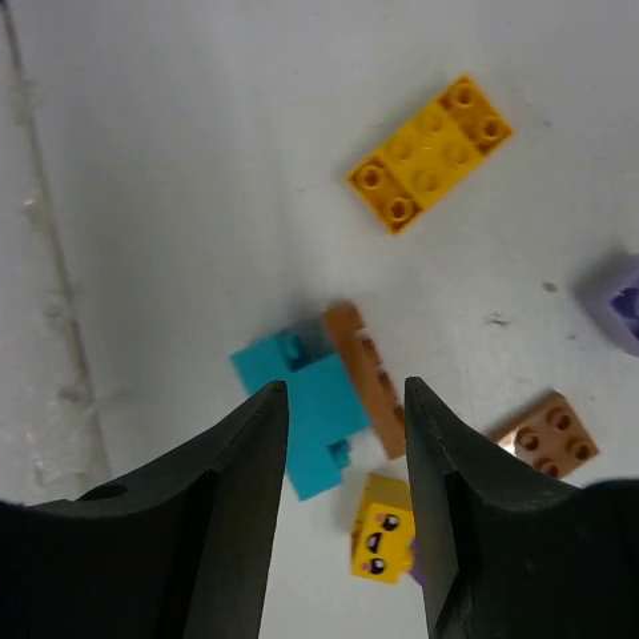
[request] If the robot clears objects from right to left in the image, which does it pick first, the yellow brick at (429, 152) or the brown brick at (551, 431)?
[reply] the brown brick
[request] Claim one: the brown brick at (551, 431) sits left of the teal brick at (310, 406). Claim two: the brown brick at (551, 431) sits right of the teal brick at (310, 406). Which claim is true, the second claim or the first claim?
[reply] the second claim
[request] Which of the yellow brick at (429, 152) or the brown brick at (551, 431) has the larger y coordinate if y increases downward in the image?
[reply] the brown brick
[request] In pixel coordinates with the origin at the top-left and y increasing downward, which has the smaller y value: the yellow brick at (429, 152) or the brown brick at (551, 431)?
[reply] the yellow brick
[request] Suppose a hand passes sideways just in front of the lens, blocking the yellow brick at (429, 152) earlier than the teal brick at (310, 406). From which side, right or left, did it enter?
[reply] right
